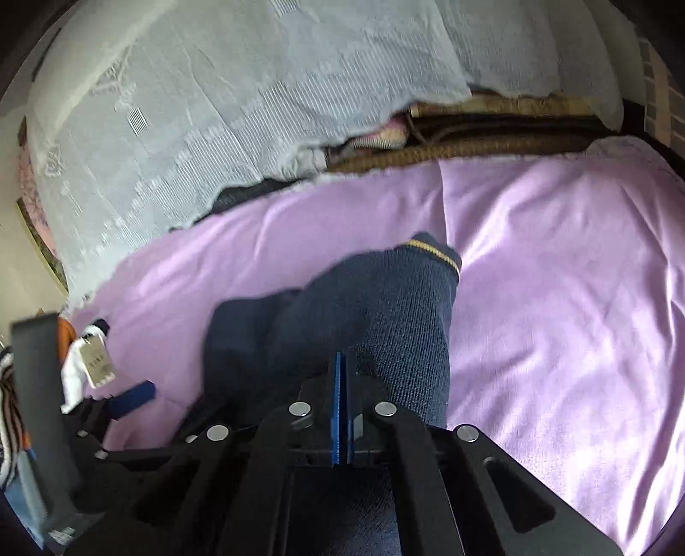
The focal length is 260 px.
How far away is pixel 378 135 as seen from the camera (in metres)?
0.42

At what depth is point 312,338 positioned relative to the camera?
0.14 metres

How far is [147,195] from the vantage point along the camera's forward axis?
20.66 inches

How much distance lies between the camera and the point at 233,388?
146 millimetres

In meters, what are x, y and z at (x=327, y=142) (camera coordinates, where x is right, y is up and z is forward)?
(-0.031, 0.275, 0.429)

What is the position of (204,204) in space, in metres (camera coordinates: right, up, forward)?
(-0.343, 0.213, 0.557)

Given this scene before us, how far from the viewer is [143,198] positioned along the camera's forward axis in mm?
528

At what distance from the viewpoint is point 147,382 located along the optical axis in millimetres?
178

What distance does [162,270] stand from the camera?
390mm

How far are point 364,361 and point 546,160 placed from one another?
0.35 m

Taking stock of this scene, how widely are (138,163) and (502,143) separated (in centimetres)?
82.7

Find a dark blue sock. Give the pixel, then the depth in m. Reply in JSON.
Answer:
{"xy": [385, 308], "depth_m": 0.131}

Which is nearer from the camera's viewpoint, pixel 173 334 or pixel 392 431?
pixel 392 431

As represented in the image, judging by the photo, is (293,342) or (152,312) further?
(152,312)

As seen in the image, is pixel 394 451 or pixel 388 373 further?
pixel 388 373

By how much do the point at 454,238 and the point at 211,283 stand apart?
0.30 meters

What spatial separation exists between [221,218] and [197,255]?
0.294 ft

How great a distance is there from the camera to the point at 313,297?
0.16m

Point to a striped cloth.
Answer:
[11,406]
